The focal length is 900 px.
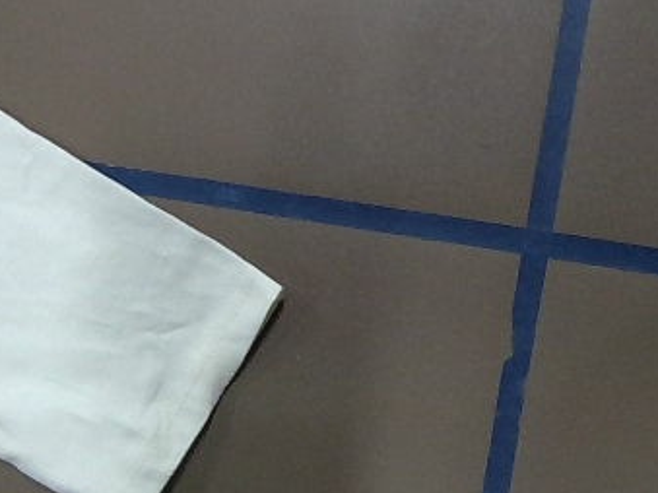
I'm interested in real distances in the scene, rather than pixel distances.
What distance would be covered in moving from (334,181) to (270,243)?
35 mm

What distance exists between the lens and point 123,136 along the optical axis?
0.361 metres

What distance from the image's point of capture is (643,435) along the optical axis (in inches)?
13.05

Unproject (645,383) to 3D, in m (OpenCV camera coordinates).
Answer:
(0.118, 0.051, 0.333)

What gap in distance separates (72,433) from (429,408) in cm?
14.2

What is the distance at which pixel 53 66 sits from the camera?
1.201 feet

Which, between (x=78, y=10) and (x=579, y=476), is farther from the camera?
(x=78, y=10)

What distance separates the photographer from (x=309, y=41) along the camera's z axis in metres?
0.355

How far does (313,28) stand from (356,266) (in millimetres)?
95

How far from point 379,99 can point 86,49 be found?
0.394 feet

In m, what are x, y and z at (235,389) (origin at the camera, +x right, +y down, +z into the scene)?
(-0.037, 0.056, 0.351)

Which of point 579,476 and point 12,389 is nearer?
point 579,476

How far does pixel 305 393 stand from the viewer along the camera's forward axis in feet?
1.138

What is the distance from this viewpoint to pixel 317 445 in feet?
1.132

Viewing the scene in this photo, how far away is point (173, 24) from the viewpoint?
361 millimetres

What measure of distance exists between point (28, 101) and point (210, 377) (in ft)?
0.440

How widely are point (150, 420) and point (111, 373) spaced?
24 mm

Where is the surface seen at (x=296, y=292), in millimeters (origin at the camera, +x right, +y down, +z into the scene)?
(-13, 18, 350)

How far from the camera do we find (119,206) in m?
0.359

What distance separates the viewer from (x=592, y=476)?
33.3 centimetres
